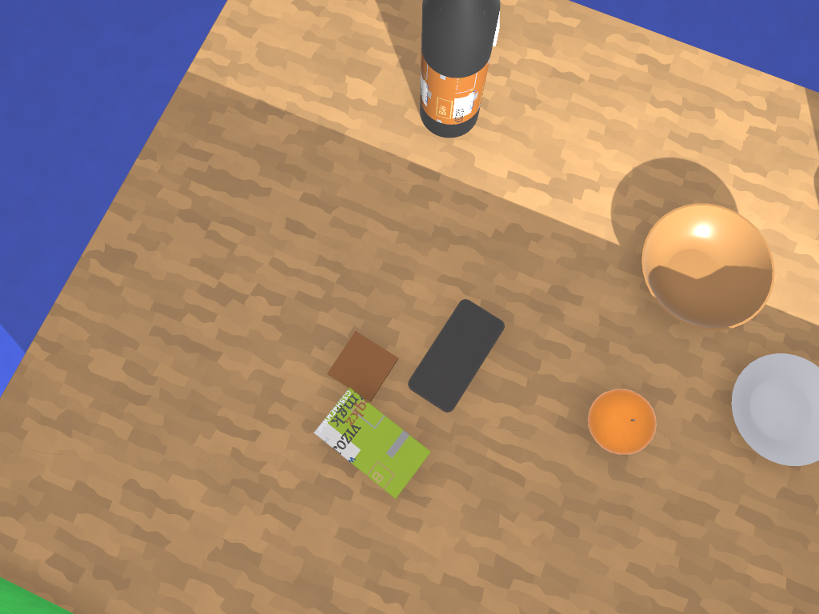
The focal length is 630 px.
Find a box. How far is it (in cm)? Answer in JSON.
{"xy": [372, 443], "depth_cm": 77.0}
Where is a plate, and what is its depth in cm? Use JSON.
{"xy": [779, 408], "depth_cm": 83.6}
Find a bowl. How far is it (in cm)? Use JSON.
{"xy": [708, 266], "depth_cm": 87.9}
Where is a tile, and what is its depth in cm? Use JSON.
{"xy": [362, 366], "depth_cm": 84.5}
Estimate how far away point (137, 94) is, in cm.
178.6
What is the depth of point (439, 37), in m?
0.709
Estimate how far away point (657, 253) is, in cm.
87.4
